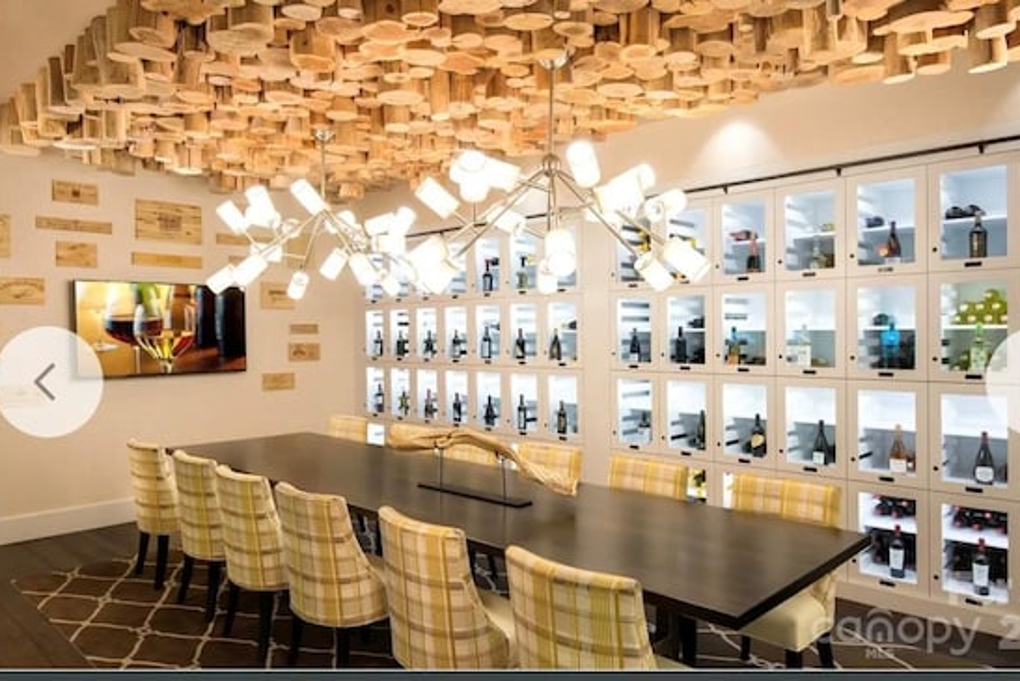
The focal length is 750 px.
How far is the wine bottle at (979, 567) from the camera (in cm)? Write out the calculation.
Edges: (981, 537), (981, 596)
Real size ≈ 28.5 cm
Apparent size = 596 - 537 = 59 px
Depth = focal length × real size / apparent size = 750 × 28.5 / 59 = 362.3 cm
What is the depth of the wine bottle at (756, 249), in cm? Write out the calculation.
Edges: (755, 232), (754, 273)
Real size ≈ 24.8 cm
Apparent size = √((755 - 754)² + (273 - 232)²) = 41 px
Depth = focal length × real size / apparent size = 750 × 24.8 / 41 = 453.7 cm
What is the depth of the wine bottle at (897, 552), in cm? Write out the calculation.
Edges: (896, 525), (896, 578)
Real size ≈ 28.2 cm
Apparent size = 578 - 525 = 53 px
Depth = focal length × real size / apparent size = 750 × 28.2 / 53 = 399.1 cm
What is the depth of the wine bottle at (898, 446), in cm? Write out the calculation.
Edges: (899, 425), (899, 473)
Real size ≈ 25.5 cm
Apparent size = 473 - 425 = 48 px
Depth = focal length × real size / apparent size = 750 × 25.5 / 48 = 398.4 cm
